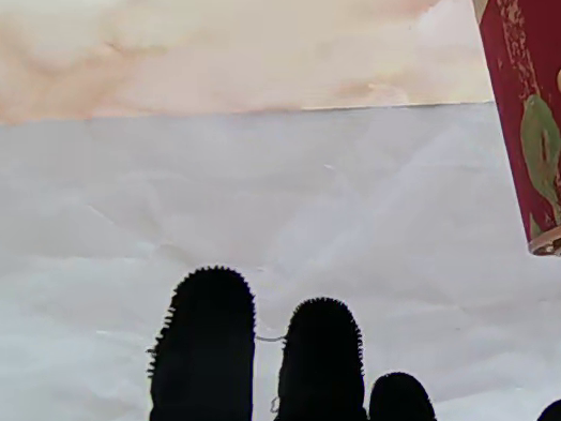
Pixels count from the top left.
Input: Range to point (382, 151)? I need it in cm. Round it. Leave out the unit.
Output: 48
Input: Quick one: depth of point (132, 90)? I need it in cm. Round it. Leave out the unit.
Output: 38
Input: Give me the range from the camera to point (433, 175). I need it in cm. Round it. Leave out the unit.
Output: 49
